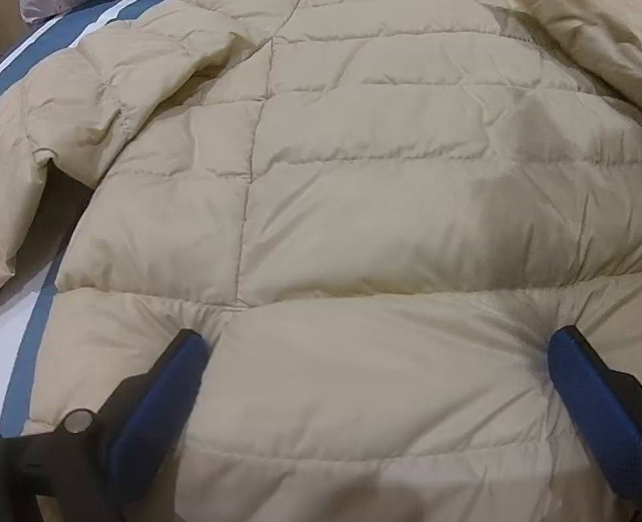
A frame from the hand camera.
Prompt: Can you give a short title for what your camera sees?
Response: Padded jacket laid out beneath a gripper

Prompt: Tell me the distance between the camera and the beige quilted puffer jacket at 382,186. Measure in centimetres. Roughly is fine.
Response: About 12 centimeters.

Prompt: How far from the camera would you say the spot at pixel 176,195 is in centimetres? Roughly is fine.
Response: About 13 centimeters.

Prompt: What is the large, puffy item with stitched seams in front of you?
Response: It is a beige quilted puffer jacket.

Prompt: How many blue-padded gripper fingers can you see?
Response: You can see two blue-padded gripper fingers.

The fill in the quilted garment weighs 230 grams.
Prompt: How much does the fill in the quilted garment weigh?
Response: The fill weighs 230 grams.

